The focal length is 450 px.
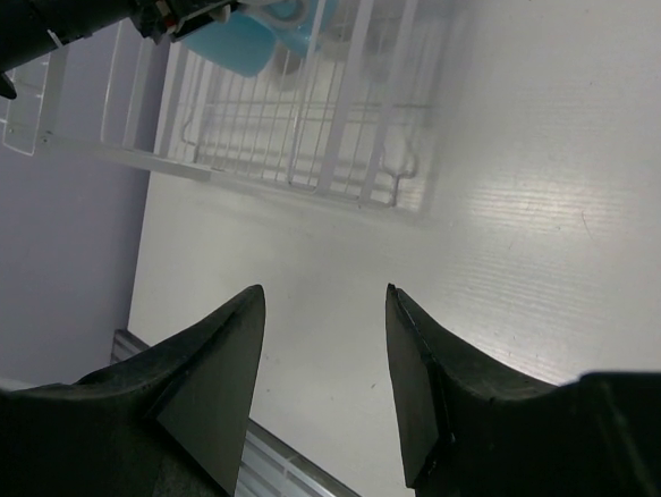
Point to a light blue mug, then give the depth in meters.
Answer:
(234, 45), 0.485 meters

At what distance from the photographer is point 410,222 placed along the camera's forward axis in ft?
1.378

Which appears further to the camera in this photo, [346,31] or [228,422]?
[346,31]

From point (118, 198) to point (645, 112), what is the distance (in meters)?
0.784

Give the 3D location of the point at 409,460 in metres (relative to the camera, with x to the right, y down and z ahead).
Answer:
(0.018, 0.047, 0.098)

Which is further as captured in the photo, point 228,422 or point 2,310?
point 2,310

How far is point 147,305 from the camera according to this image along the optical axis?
0.775 meters

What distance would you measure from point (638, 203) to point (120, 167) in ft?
2.556

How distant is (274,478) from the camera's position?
20.47 inches

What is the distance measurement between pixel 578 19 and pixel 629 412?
0.389m

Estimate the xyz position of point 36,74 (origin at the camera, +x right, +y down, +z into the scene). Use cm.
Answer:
(-27.3, -16.2, 41.2)

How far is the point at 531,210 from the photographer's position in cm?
34.4

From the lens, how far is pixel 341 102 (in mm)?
356

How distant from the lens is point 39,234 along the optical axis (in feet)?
2.379

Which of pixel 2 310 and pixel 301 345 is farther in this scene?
pixel 2 310

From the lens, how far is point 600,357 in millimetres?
305

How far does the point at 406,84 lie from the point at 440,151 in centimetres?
8.3

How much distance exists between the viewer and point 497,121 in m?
0.368
